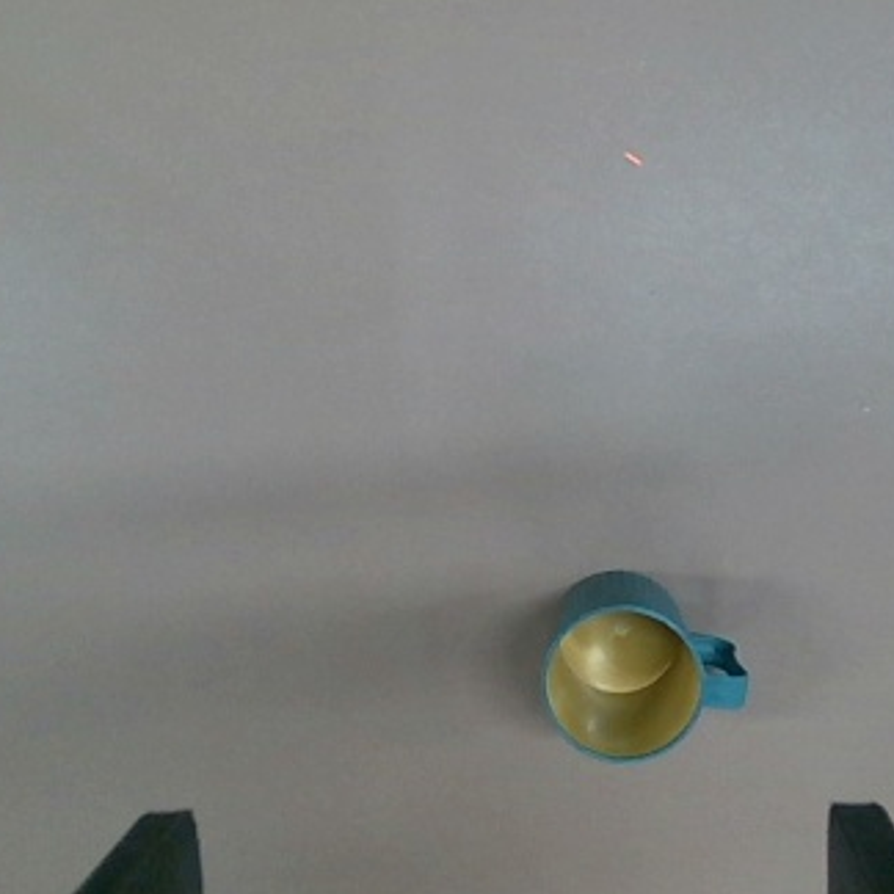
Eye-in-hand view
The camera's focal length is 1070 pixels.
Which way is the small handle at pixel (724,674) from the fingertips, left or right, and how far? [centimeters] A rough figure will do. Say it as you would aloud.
right by nine centimetres
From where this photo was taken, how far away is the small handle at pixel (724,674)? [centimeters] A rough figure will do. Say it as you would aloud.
fifty-five centimetres
